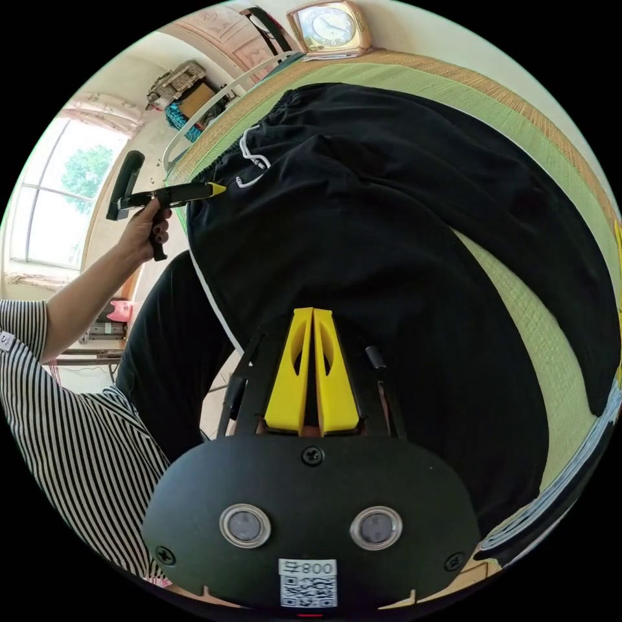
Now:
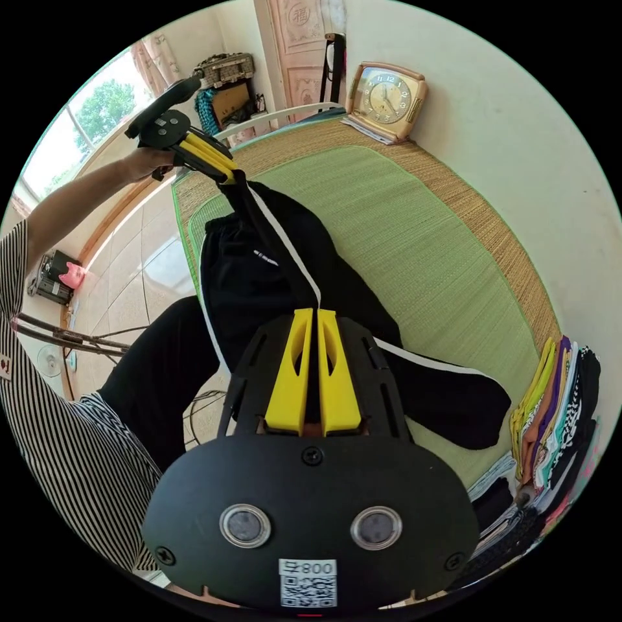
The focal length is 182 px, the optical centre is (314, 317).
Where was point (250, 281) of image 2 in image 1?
[233, 200]
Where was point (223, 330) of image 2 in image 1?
[211, 265]
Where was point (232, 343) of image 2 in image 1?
[221, 276]
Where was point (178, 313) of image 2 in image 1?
[171, 272]
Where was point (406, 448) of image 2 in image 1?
on the gripper
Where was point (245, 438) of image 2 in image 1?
on the gripper
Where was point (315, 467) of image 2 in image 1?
on the gripper
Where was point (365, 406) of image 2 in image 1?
on the gripper
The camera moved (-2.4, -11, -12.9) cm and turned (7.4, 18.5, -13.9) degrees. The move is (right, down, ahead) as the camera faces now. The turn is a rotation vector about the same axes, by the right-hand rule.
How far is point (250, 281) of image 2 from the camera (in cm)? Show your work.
Match in image 1: (233, 200)
Lens distortion: too large to triangulate
Depth ≈ 33.3 cm
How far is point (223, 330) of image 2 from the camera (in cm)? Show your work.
Match in image 1: (211, 265)
Lens distortion: too large to triangulate
Depth ≈ 31.1 cm
